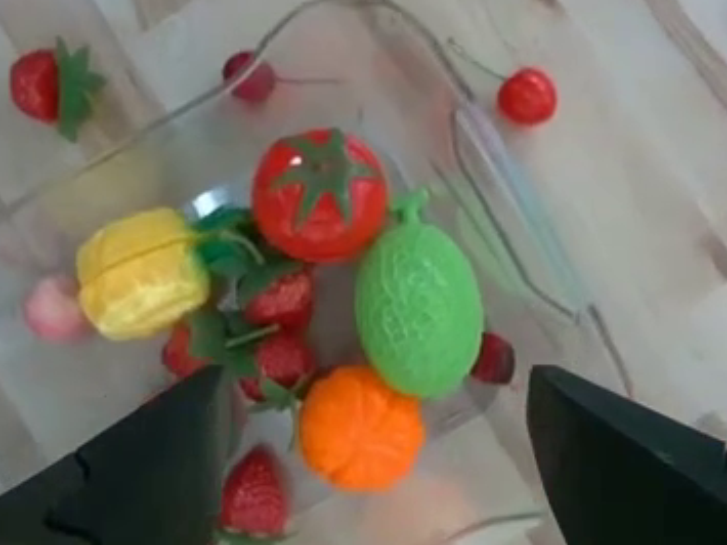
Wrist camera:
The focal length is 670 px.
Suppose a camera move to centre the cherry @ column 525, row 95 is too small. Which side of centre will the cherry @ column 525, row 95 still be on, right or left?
Right
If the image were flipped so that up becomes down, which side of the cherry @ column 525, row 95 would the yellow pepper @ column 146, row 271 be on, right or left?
Left
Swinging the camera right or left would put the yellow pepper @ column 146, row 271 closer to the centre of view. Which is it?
Left
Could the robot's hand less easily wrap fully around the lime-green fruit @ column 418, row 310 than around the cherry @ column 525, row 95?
Yes
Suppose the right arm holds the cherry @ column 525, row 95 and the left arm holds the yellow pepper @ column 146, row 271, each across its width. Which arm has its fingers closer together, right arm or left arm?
Right arm
